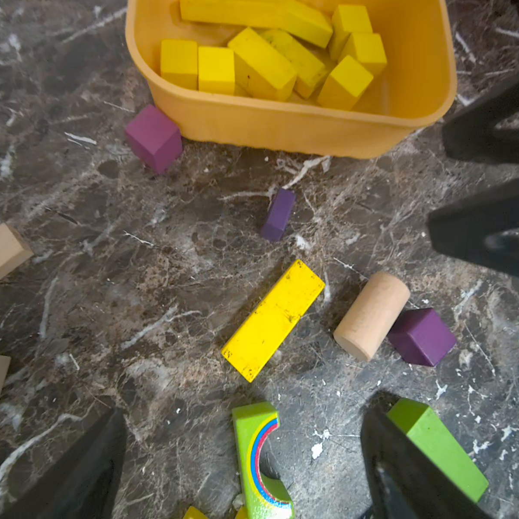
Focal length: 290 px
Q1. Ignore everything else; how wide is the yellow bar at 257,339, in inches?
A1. Roughly 1.2 in

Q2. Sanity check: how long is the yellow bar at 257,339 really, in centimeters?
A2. Roughly 8.8 cm

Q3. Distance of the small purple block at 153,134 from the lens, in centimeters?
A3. Roughly 21.9 cm

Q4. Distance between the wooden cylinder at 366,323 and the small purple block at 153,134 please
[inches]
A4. Roughly 8.0 in

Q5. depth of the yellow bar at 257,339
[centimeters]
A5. Roughly 21.1 cm

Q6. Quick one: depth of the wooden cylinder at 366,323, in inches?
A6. Roughly 8.2 in

